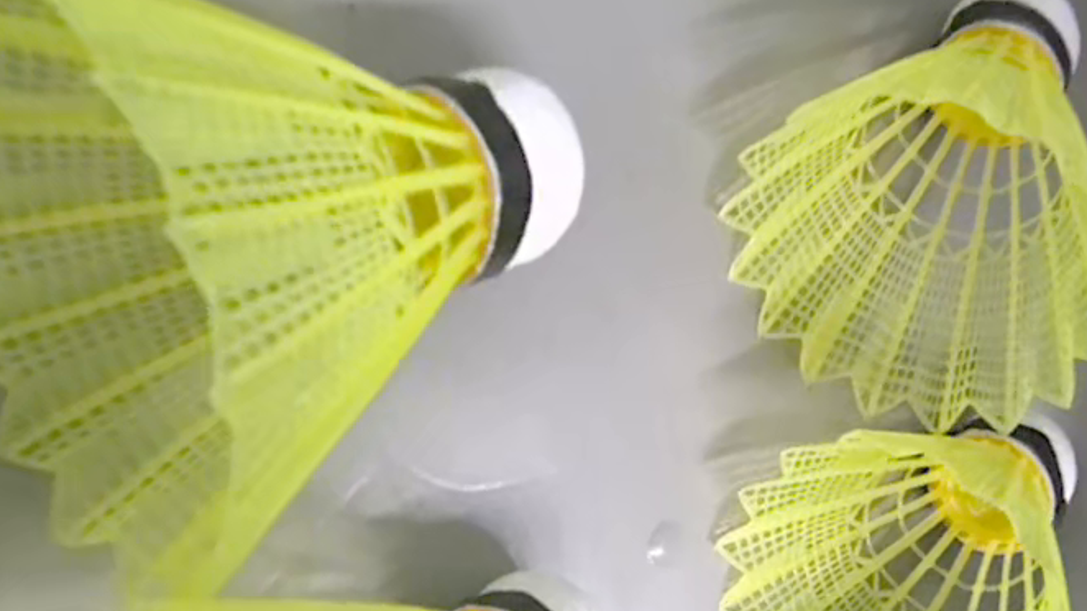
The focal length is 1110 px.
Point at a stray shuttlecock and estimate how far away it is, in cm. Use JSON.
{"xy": [935, 250], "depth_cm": 19.0}
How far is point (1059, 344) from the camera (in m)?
0.180
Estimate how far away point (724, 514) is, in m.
0.207
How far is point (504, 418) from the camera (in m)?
0.178
